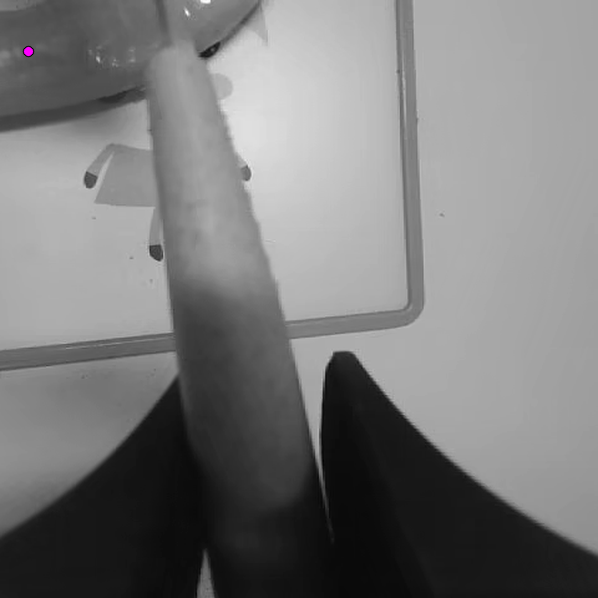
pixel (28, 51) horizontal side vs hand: left
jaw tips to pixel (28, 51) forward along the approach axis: 0.127 m
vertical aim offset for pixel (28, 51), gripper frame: up by 0.056 m
